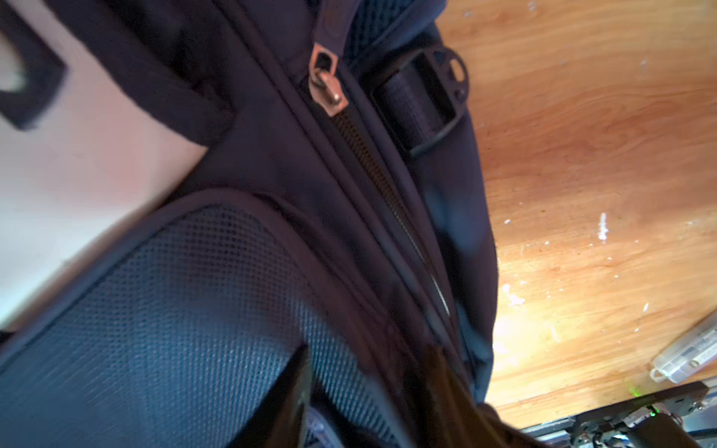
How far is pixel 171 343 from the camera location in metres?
0.093

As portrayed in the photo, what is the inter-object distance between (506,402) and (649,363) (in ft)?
0.629

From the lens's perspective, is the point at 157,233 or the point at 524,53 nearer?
the point at 157,233

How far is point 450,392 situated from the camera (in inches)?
2.55

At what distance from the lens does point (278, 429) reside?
6.0cm

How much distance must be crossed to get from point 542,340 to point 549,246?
4.71 inches

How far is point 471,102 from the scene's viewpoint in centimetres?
15.3

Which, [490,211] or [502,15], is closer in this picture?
[502,15]

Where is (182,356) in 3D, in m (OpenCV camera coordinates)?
(-0.068, 0.049, 0.093)

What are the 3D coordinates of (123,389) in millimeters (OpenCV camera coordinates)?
(-92, 62, 96)

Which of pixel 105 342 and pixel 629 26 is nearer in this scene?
pixel 105 342

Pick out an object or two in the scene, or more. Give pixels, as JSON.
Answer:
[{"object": "copper zip slider", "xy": [328, 83]}]

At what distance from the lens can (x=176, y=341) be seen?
0.304ft

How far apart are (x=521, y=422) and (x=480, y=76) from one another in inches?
16.29

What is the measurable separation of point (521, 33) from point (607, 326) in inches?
11.95

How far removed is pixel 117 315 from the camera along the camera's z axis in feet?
0.296

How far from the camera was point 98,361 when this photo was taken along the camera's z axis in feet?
0.305

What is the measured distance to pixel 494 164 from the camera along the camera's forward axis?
172 mm
